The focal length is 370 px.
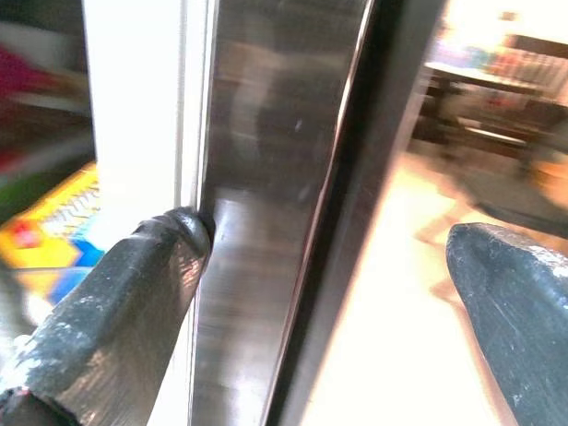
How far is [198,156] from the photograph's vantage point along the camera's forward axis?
0.094m

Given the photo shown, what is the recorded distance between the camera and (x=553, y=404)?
0.206ft

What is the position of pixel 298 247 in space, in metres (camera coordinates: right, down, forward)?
(0.004, 0.010, 0.108)

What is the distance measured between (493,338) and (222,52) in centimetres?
8.4

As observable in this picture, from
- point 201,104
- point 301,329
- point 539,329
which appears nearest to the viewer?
point 539,329

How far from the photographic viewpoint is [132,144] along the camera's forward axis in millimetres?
102

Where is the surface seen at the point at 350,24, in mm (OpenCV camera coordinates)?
(14, -39, 77)

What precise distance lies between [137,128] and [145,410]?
68 millimetres

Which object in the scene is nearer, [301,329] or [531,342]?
[531,342]

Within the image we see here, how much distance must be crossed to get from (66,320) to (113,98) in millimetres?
61

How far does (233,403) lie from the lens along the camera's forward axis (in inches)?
6.18

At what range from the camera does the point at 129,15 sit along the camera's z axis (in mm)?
84

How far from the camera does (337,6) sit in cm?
7.5

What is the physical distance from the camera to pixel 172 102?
0.093 metres

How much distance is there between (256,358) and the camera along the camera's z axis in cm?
13.9

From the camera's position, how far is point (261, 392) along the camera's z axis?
15.2 centimetres

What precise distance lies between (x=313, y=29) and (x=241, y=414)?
153mm

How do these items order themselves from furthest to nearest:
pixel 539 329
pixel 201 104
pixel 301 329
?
pixel 301 329 → pixel 201 104 → pixel 539 329

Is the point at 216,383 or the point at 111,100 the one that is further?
the point at 216,383

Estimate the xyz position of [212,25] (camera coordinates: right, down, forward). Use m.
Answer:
(-0.015, -0.040, 0.078)

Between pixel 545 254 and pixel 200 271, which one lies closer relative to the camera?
pixel 545 254

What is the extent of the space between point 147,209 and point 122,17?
52mm

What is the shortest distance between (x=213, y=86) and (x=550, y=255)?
0.078 metres
